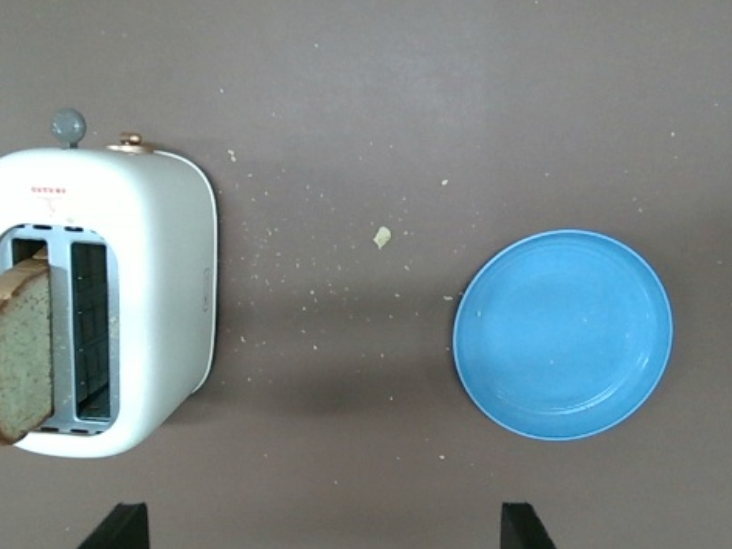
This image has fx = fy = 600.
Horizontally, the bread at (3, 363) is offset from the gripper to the left.
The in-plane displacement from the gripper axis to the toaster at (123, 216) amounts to 15.2 cm to the left and 9.0 cm up.
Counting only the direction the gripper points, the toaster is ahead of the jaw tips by 24.6 cm.
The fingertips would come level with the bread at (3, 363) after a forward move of 20.2 cm.
